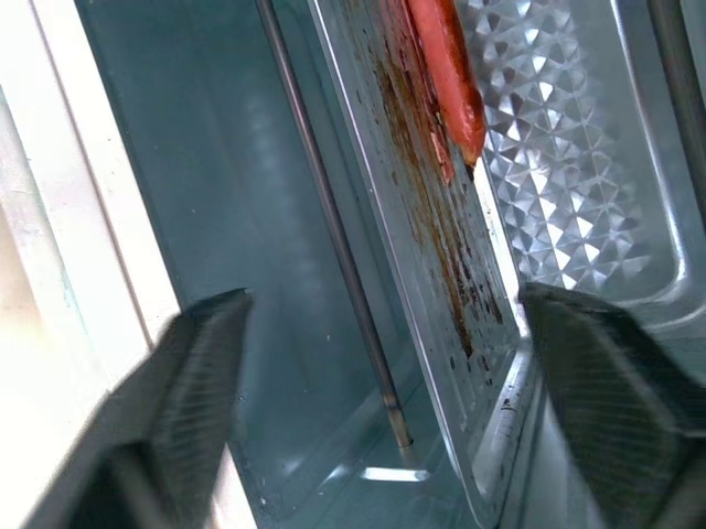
(1) Hey, which is nearer the camera, the spot at (567, 349) or the spot at (531, 92)?
Solution: The spot at (567, 349) is closer.
(2) The spot at (470, 116) — depth? Roughly is fine.
Solution: The depth is 226 millimetres.
(3) Estimate the camera's range to the spot at (634, 429). Roughly is fine.
Solution: 63 millimetres.
